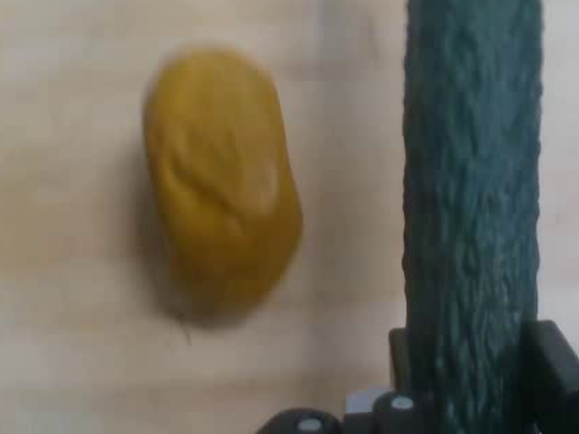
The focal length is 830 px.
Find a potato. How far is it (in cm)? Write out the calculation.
Pixel: (221, 181)
Edges: (153, 193), (290, 168)
Apparent size = √((290 - 153)² + (193 - 168)²) = 139 px
Real size ≈ 4.7 cm
Distance from the camera = focal length × real size / apparent size = 830 × 4.7 / 139 = 28.1 cm
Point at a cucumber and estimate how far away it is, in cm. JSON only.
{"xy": [473, 181], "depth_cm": 17.1}
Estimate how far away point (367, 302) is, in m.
0.310
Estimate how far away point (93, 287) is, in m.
0.311
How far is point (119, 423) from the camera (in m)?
0.297
